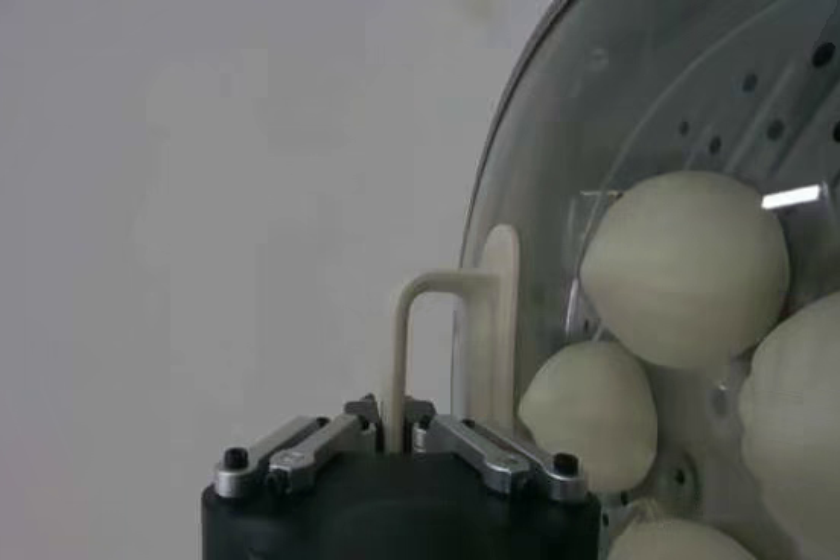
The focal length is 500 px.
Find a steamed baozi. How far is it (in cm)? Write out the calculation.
Pixel: (685, 265)
Opposite edges: (622, 343), (757, 192)
Apparent size = √((757 − 622)² + (343 − 192)²) = 203 px
Physical size ≈ 7.0 cm
Depth = focal length × physical size / apparent size = 500 × 7.0 / 203 = 17.2 cm
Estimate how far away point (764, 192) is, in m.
0.184
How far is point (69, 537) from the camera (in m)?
0.500
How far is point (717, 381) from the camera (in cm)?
20.0
